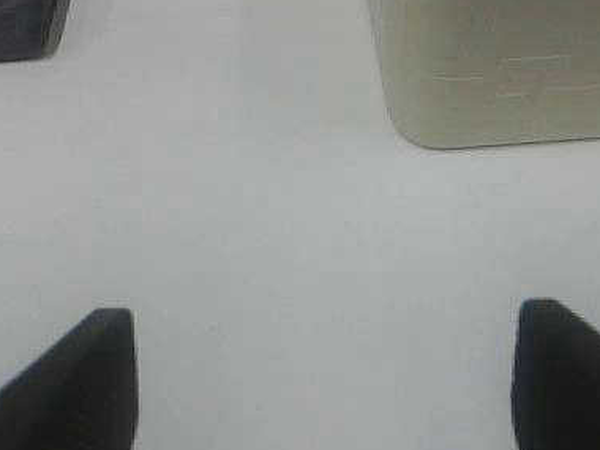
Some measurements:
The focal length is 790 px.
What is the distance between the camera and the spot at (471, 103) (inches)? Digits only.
16.4

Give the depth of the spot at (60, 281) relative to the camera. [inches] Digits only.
16.3

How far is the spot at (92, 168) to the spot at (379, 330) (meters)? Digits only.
0.191

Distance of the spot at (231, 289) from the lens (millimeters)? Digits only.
408

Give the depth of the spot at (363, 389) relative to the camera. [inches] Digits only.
14.8

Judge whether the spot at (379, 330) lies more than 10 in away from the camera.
Yes

